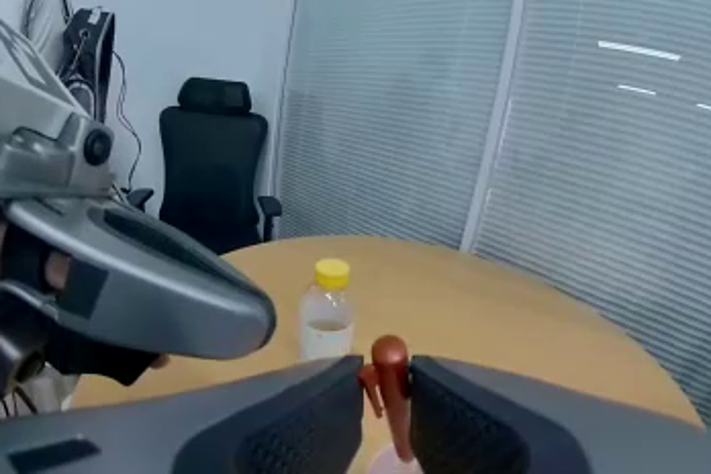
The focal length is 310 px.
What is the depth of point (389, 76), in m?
1.039
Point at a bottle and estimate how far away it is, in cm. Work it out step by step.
Position in the image: (323, 311)
Edge pixels: (301, 309), (352, 309)
Apparent size = 352 - 301 = 51 px
True size: about 6.2 cm
Depth = focal length * true size / apparent size = 310 * 6.2 / 51 = 37.7 cm
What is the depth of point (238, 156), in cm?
138.6
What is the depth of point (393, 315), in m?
0.569
